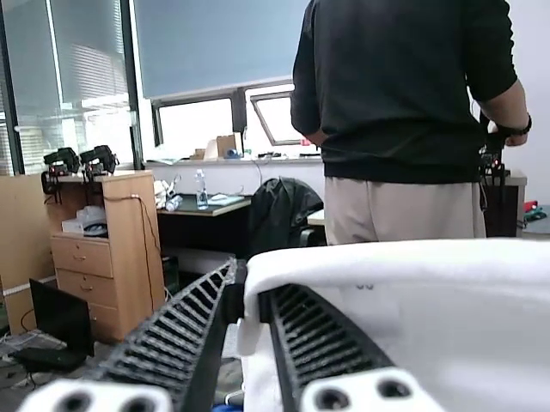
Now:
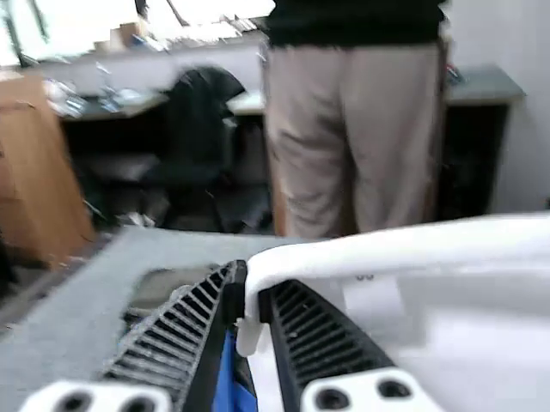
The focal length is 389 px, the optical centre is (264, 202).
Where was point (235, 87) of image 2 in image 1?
[314, 201]
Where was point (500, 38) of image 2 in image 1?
out of view
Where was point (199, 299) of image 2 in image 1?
on the gripper
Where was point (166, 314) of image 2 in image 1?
on the gripper
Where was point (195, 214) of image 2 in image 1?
hidden
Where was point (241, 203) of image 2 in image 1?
hidden
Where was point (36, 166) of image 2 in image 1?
[131, 251]
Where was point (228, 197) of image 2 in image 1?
hidden
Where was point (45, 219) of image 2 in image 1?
[128, 299]
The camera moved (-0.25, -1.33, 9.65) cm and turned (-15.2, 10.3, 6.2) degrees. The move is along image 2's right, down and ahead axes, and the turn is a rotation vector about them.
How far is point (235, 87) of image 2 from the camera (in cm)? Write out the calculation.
In image 1: (314, 201)
Lens distortion: small
With the camera's turn undone = (314, 201) rotated by (15.2, -10.3, -6.2) degrees = (238, 94)
Parallax in y = 94 - 87 = 7 px, too small to triangulate
Depth by eye ~ 181.3 cm
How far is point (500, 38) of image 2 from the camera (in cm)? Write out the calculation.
In image 1: out of view, so can't triangulate
Depth by eye ~ 127.5 cm
